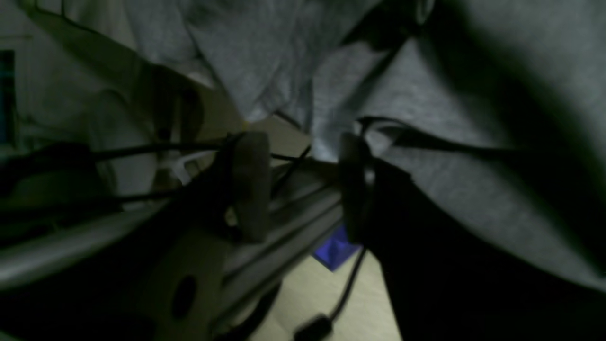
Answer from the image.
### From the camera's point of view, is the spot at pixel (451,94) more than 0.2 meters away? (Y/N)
N

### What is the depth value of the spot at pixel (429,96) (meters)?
0.111 meters

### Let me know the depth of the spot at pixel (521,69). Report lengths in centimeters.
9.0 centimeters

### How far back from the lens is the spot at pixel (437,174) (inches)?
4.7 inches

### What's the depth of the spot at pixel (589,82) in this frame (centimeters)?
8.2 centimeters

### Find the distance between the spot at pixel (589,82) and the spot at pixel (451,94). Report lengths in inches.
1.6 inches

